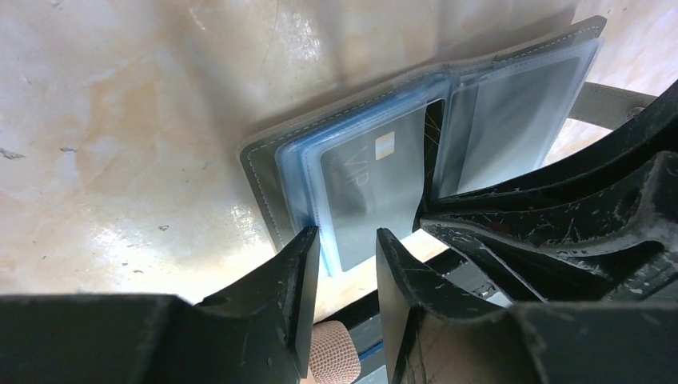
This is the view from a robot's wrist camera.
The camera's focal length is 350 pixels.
Prompt: Distance, the spot at (464, 174) to the spot at (241, 174), in centimeters? Leave out the unit.
Response: 10.8

Prompt: Which sits in front relative to the camera, the spot at (464, 174) or the spot at (597, 177)?
Response: spot at (597, 177)

Prompt: Tell me how far into the scene the spot at (223, 27) sits, measured from the camera. Report lengths in centimeters. Leave out the unit.
Response: 8.8

